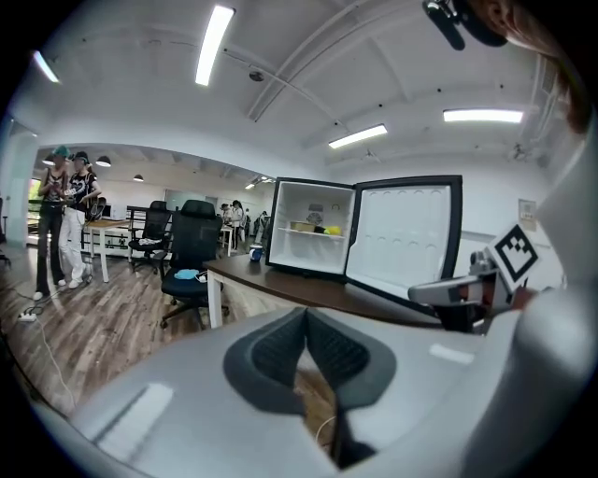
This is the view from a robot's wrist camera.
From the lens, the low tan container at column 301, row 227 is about 75 centimetres away.
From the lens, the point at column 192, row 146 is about 228 centimetres away.
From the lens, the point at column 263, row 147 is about 334 centimetres away.
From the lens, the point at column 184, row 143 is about 215 centimetres away.
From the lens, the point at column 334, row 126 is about 281 centimetres away.
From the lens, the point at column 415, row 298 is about 17 centimetres away.
